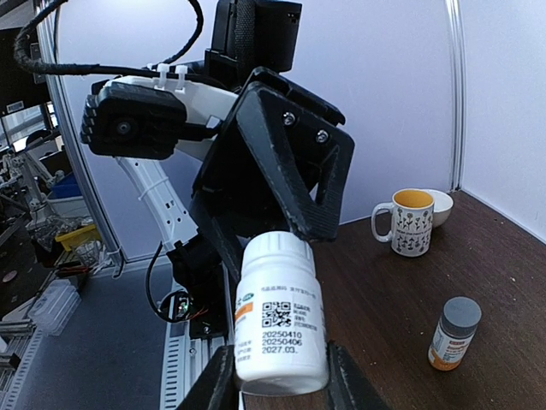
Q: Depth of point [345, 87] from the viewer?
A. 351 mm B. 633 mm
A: B.
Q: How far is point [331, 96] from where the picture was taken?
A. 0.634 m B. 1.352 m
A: A.
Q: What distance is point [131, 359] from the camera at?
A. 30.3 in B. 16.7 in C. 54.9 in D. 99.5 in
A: B.
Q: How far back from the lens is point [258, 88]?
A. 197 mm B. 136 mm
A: B.
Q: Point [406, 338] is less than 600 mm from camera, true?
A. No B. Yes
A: B.
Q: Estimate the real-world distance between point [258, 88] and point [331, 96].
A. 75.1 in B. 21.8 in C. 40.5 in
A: B.
